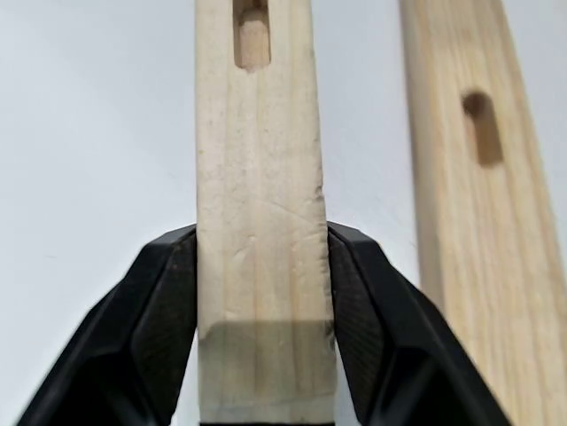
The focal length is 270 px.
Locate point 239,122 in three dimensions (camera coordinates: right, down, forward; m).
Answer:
(-0.013, -0.032, 0.086)

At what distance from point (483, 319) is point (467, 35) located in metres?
0.151

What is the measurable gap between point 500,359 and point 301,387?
90 millimetres

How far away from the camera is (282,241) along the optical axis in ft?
0.262

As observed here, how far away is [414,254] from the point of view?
0.416 feet

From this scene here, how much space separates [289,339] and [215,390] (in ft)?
0.078

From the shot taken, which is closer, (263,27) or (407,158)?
(263,27)

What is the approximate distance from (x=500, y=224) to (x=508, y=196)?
1.5 cm

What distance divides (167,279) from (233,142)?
0.150ft

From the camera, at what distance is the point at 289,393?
7.3 centimetres

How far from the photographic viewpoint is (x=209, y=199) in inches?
3.25

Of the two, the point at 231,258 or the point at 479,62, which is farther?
the point at 479,62

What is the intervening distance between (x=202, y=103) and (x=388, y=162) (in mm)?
98

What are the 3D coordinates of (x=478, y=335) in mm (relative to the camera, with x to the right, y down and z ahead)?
(81, 46, 110)

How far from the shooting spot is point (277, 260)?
0.079 metres

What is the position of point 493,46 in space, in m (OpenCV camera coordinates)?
(0.117, -0.097, 0.145)

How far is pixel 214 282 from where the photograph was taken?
0.257 feet

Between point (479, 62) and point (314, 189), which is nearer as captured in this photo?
point (314, 189)

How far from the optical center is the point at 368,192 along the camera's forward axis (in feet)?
0.448

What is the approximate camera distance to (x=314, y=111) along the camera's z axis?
8.6cm

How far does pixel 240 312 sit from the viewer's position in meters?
0.077
